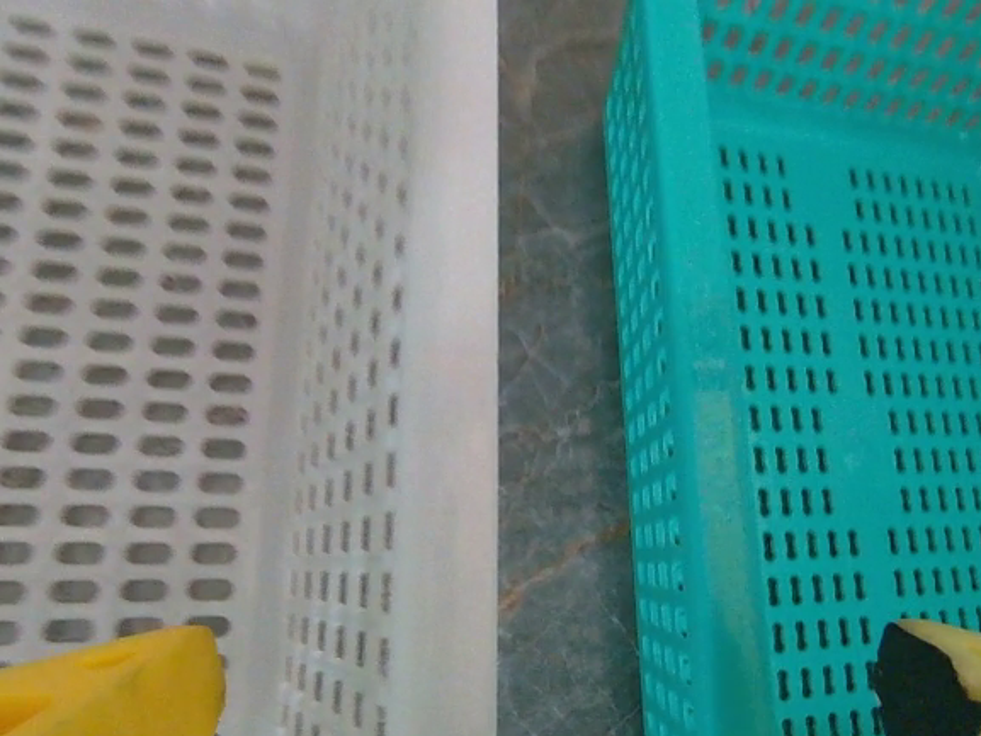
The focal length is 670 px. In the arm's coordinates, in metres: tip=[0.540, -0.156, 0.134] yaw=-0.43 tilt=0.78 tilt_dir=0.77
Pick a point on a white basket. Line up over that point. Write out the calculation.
White basket: pixel (247, 191)
Going straight down, the gripper lands at: (423, 624)
Gap right in the picture ~ -0.059 m
Gap up in the picture ~ 0.129 m
Picture right, in the arm's axes = (cos(yaw), sin(yaw)) = (cos(-0.43), sin(-0.43)) = (0.909, -0.417)
Picture up, in the arm's axes = (-sin(yaw), cos(yaw)) = (0.417, 0.909)
Move = gap right * picture right + gap up * picture up = -0.059 * (0.909, -0.417) + 0.129 * (0.417, 0.909) = (0.000, 0.142) m
Target = tip + move = (0.540, -0.156) + (0.000, 0.142) = (0.540, -0.014) m
Length of the move = sqrt(0.000**2 + 0.142**2) = 0.142 m
Lined up already (within 0.02 m)? 0.142 >= 0.02, so no
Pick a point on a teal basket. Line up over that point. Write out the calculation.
Teal basket: pixel (847, 179)
Going straight down, the gripper lands at: (423, 624)
Gap right in the picture ~ 0.170 m
Gap up in the picture ~ 0.174 m
Picture right, in the arm's axes = (cos(yaw), sin(yaw)) = (cos(-0.43), sin(-0.43)) = (0.909, -0.417)
Picture up, in the arm's axes = (-sin(yaw), cos(yaw)) = (0.417, 0.909)
Move = gap right * picture right + gap up * picture up = 0.170 * (0.909, -0.417) + 0.174 * (0.417, 0.909) = (0.227, 0.087) m
Target = tip + move = (0.540, -0.156) + (0.227, 0.087) = (0.767, -0.069) m
Length of the move = sqrt(0.227**2 + 0.087**2) = 0.243 m
Lined up already (within 0.02 m)? 0.243 >= 0.02, so no
